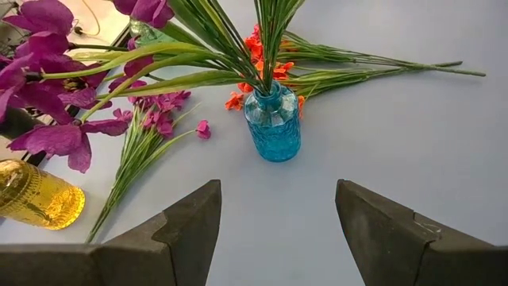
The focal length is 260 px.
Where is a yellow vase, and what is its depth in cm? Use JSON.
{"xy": [41, 201], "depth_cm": 31.6}
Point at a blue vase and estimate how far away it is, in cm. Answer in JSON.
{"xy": [271, 108], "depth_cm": 27.4}
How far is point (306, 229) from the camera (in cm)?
29.6
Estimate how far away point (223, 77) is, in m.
0.185
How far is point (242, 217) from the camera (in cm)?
31.6
